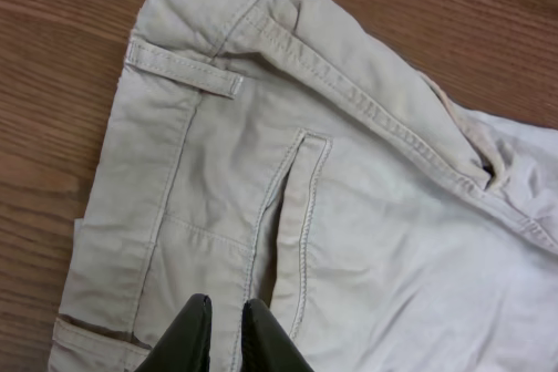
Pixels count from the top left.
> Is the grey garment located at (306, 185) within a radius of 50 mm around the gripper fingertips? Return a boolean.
False
